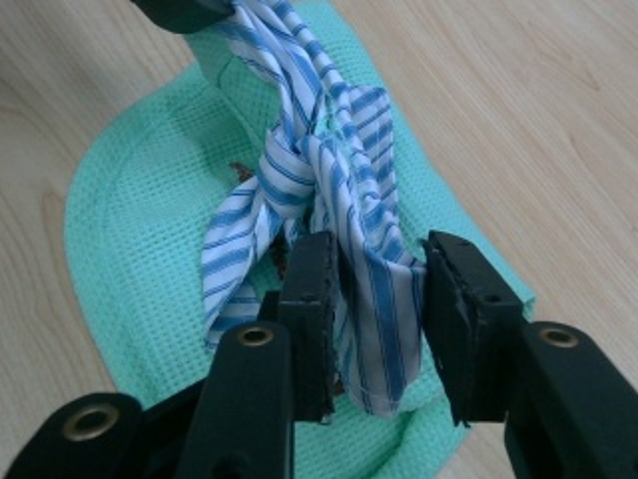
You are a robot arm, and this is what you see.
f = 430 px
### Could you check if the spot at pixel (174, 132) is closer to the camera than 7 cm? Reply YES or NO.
NO

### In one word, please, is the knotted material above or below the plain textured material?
Above

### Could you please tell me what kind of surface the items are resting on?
They are resting on a light surface with a wood-grain look.

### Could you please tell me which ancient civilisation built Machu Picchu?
Machu Picchu was built by the Inca civilisation.

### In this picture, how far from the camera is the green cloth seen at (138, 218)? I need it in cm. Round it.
About 16 cm

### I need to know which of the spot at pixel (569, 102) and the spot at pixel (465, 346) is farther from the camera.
The spot at pixel (569, 102)

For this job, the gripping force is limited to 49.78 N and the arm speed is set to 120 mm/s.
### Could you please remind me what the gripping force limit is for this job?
It is 49.78 N.

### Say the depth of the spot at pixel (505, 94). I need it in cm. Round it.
About 23 cm

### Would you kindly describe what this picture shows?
A dark gripper's jaws are on either side of a knotted blue-and-white striped fabric that lies over a mint-green textured fabric.

